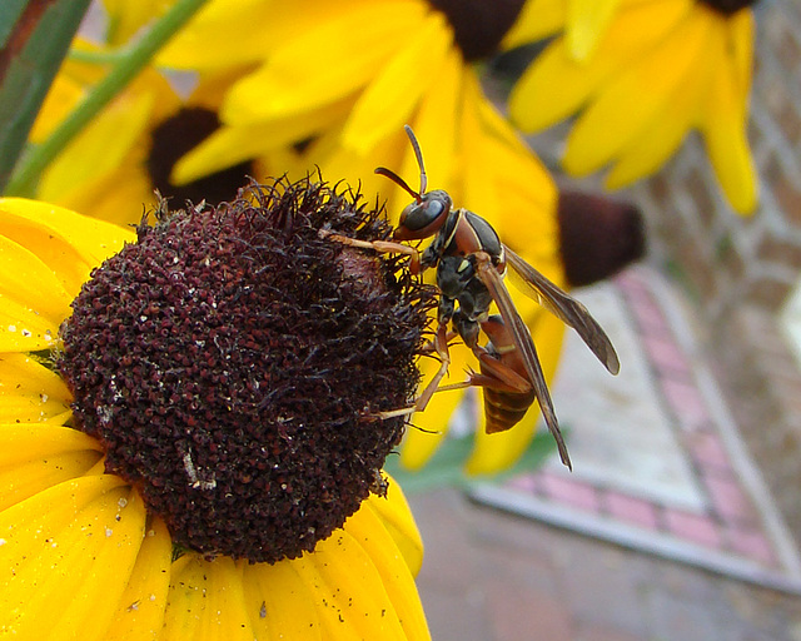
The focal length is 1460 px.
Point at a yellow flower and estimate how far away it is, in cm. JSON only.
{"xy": [130, 139], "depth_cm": 22.9}
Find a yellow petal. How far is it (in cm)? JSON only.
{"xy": [730, 128], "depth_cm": 24.8}
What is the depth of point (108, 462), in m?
0.157
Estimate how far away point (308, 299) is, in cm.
15.9
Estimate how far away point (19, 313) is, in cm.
15.7
